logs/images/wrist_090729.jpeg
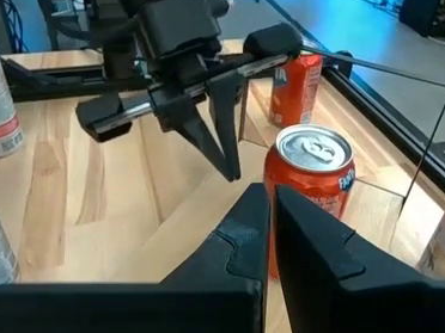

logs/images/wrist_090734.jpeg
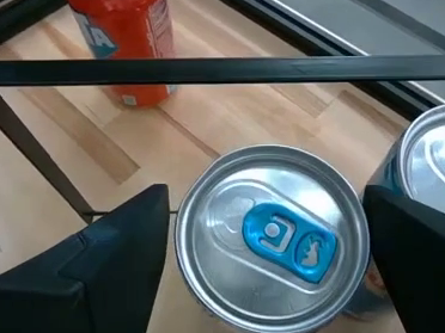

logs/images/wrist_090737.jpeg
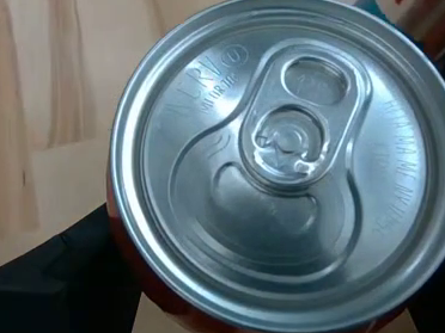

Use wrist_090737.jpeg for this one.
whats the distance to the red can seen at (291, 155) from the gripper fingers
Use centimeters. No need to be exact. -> 4
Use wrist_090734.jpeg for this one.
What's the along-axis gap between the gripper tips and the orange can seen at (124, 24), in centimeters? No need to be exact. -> 17
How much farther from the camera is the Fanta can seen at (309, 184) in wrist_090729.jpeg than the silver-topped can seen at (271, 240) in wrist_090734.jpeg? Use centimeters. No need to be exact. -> 15
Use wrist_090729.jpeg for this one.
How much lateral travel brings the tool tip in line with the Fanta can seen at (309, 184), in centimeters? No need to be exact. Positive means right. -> 3
